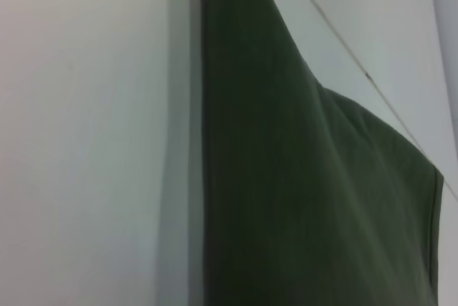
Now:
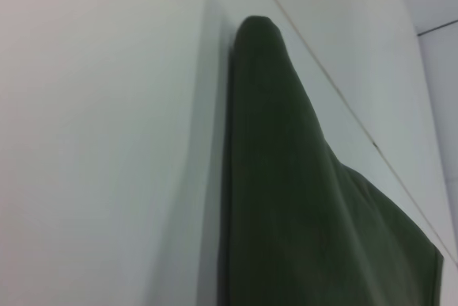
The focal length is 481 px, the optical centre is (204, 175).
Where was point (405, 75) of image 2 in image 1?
out of view
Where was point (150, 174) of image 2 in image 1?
[10, 123]
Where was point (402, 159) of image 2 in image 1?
[400, 91]
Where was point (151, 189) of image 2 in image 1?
[11, 143]
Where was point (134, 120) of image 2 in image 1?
out of view
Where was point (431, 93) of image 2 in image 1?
[439, 16]
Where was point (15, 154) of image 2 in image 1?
out of view
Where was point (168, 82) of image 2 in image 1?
out of view
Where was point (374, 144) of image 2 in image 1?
[366, 75]
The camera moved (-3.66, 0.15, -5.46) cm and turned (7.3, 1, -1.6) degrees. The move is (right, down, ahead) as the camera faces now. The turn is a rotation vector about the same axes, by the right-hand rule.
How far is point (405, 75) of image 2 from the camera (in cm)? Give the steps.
Same point in image 1: out of view, so can't triangulate
Depth ≈ 82.5 cm
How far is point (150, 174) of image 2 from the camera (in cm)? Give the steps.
Same point in image 1: (10, 123)
Lens distortion: small
Corrected for the turn = (10, 123) rotated by (-7.3, -1, 1.6) degrees = (2, 179)
Shift in x = 2 − 150 = -148 px
Pixels from centre = 2 − 204 = -202 px
Depth = (focal length × move right − pixels from centre × move ahead) ÷ shift = (481 × (-3.66) − (-202) × (-5.46)) ÷ (-148) = (-1760.46 − 1102.92) ÷ (-148) = -2863.38 ÷ (-148) = 19.3 cm
